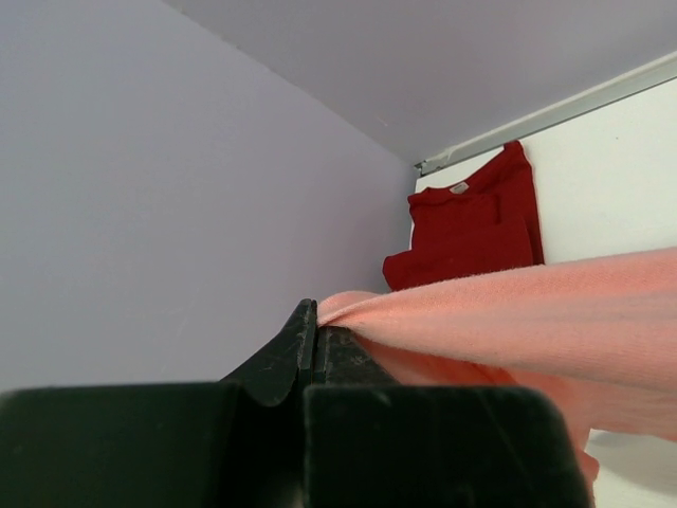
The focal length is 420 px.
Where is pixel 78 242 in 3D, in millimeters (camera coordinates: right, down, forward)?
(-249, -16, 389)

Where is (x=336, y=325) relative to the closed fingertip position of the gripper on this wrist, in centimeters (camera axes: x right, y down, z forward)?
(0.5, 0.2, -3.5)

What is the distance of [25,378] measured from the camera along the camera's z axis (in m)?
0.348

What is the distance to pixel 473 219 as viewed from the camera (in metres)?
0.552

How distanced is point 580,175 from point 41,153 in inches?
22.26

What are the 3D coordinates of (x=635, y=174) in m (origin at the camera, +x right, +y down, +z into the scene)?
(0.309, -0.090, 0.430)

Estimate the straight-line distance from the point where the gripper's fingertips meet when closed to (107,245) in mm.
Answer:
342

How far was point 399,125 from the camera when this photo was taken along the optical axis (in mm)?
645

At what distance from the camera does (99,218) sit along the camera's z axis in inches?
15.92

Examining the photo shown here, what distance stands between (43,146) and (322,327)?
1.325 feet

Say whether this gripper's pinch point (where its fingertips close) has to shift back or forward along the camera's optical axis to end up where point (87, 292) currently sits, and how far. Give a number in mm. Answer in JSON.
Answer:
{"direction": "forward", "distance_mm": 238}

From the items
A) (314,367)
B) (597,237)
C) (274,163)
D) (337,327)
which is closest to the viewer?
(314,367)

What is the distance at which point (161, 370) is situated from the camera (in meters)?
0.418

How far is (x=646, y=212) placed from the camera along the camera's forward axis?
0.410 meters

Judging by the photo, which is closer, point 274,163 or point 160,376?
point 160,376

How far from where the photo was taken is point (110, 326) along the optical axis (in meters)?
0.395

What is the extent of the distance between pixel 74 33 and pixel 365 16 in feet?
1.006

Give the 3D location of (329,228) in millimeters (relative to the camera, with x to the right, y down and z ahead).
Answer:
(-17, -46, 591)

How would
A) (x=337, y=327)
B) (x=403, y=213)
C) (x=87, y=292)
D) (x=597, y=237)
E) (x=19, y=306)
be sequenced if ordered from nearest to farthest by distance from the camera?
(x=337, y=327)
(x=19, y=306)
(x=87, y=292)
(x=597, y=237)
(x=403, y=213)

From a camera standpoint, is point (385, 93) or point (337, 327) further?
point (385, 93)

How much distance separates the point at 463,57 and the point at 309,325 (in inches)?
19.49

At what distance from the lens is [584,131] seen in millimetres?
493

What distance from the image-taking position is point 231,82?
52.6 cm

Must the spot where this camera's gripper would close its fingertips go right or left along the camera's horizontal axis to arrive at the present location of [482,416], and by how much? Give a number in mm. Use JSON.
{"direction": "right", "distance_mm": 17}

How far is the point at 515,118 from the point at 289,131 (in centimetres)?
32.2

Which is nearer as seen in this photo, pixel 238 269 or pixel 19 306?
pixel 19 306

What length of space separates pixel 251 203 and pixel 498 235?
0.306 m
